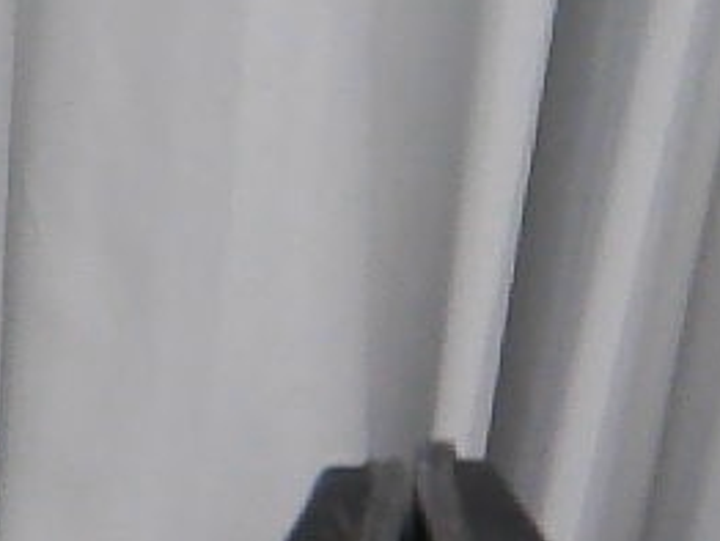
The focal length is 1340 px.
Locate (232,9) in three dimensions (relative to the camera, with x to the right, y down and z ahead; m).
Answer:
(-0.059, -0.121, 0.626)

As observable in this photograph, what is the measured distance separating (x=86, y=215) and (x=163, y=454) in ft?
0.407

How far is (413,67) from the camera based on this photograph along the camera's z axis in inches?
25.45

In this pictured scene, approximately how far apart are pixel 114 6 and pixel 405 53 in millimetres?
138

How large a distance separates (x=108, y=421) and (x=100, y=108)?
0.154 metres

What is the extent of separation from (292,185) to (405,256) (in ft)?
0.243

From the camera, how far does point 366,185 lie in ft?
2.104

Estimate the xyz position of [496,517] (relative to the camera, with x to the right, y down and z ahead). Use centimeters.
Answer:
(1.1, 2.0, 10.8)

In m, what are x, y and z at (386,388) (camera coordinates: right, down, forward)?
(0.013, 0.060, 0.686)

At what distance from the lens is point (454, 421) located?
0.674 metres

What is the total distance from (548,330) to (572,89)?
12.6 cm

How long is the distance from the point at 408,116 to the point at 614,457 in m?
0.210

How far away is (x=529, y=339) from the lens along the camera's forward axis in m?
0.703

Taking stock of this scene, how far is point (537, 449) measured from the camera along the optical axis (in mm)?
708

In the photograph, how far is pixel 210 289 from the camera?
653mm

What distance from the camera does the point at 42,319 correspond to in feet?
2.168

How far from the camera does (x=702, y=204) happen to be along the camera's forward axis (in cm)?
69.0

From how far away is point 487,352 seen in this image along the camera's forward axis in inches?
26.17
